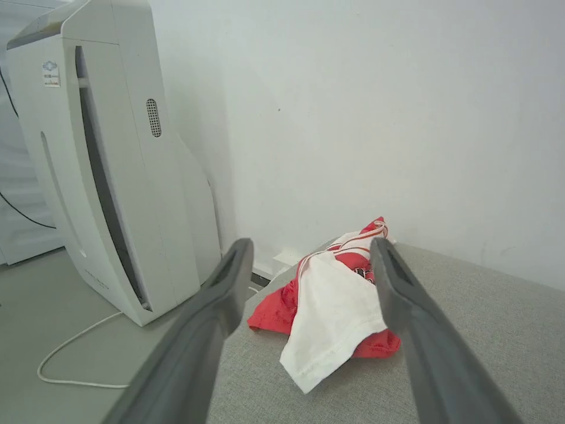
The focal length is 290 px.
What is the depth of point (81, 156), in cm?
61.8
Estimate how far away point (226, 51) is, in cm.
75.3
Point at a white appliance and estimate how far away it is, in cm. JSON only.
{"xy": [119, 169], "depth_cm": 66.2}
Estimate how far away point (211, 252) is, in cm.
100.5
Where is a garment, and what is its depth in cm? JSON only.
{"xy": [322, 310], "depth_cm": 28.7}
